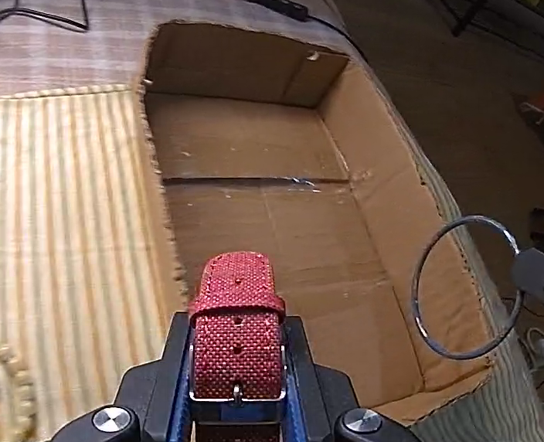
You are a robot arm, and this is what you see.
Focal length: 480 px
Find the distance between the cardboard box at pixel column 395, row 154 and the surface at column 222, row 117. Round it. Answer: Best guess: 13 cm.
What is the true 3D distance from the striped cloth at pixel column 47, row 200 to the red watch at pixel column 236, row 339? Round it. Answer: 20 cm or so.
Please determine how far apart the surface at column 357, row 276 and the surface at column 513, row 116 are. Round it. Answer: 144 cm
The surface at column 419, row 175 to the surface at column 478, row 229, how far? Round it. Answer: Just about 79 cm.
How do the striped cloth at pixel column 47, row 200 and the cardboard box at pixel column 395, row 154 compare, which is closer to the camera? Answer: the striped cloth
